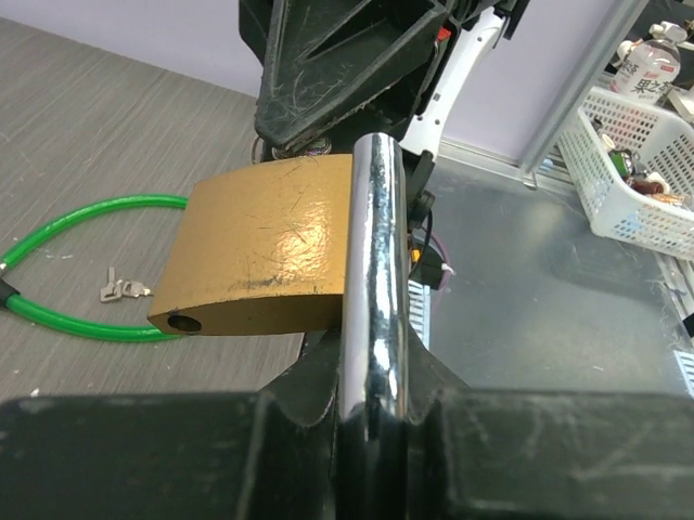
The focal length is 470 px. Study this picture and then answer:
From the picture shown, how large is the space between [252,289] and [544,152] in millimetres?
747

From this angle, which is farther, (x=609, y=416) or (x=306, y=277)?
(x=306, y=277)

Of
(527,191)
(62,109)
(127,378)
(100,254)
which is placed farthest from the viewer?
(527,191)

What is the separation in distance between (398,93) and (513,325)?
0.409 meters

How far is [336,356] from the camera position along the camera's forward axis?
10.0cm

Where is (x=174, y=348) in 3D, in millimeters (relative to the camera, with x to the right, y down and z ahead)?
(-154, 79, 429)

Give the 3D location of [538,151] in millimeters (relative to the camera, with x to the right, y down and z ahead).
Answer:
(315, -179, 751)

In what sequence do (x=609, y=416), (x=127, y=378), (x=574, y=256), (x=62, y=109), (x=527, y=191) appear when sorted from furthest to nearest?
(x=527, y=191) → (x=574, y=256) → (x=62, y=109) → (x=127, y=378) → (x=609, y=416)

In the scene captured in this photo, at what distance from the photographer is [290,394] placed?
0.264ft

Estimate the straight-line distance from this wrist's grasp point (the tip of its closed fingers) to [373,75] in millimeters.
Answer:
83

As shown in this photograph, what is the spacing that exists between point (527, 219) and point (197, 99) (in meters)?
0.517

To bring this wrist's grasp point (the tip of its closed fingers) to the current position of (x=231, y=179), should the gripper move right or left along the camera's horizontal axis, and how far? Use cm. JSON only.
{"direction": "left", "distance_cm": 4.0}

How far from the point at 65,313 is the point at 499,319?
0.444 meters

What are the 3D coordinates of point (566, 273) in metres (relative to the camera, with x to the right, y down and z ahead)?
(0.304, 0.019, 0.627)

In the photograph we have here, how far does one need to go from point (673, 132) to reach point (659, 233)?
0.310 metres

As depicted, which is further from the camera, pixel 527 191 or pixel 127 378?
pixel 527 191

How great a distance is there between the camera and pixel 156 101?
66.4 cm

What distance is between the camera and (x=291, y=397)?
0.079 meters

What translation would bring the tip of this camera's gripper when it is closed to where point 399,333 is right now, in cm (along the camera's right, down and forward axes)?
(0.4, -0.4, -5.7)

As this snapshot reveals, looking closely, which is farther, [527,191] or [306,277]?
[527,191]

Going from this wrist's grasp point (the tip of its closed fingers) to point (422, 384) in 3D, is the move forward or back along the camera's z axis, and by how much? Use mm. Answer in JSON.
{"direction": "back", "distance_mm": 65}

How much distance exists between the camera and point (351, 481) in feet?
0.244

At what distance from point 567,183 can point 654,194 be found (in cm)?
13.4

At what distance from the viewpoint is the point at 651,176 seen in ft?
2.641

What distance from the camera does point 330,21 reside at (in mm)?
169

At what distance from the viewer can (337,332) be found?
0.390 ft

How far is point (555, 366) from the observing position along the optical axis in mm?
514
